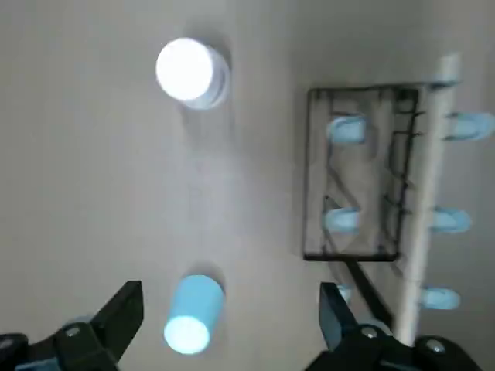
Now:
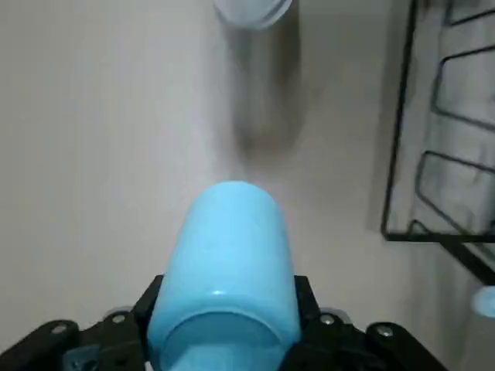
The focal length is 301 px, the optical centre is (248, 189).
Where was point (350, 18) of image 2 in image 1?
[267, 104]
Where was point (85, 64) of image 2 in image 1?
[81, 131]
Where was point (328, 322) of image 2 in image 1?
on the gripper
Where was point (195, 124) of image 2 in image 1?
[160, 174]
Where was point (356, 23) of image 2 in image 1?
[271, 107]
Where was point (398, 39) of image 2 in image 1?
[301, 118]
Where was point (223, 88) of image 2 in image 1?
[181, 149]
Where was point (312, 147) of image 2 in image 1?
[245, 191]
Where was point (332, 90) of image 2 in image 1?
[257, 152]
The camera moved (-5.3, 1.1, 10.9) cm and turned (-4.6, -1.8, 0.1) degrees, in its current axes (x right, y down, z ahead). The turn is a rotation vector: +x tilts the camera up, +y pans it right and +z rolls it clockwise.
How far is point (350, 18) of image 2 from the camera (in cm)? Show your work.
Match in image 1: (267, 104)
Lens distortion: small
Corrected for the turn = (267, 104) rotated by (4.6, 1.8, -0.1) degrees = (277, 77)
Disparity in x = 277 - 350 = -73 px
Pixels from centre = 277 - 248 = 29 px
Depth = (focal length * move right - pixels from centre * move ahead) / disparity = (301 * (-5.3) - 29 * 10.9) / (-73) = (-1595.3 - 316.1) / (-73) = -1911.4 / (-73) = 26.2 cm
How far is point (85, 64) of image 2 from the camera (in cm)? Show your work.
Match in image 1: (81, 131)
Lens distortion: small
Corrected for the turn = (81, 131) rotated by (4.6, 1.8, -0.1) degrees = (90, 107)
Disparity in y = 107 - 64 = 43 px
Pixels from centre = 107 - 189 = -82 px
Depth = (focal length * move down - pixels from centre * move ahead) / disparity = (301 * 1.1 - (-82) * 10.9) / 43 = (331.1 - (-893.8)) / 43 = 1224.9 / 43 = 28.5 cm
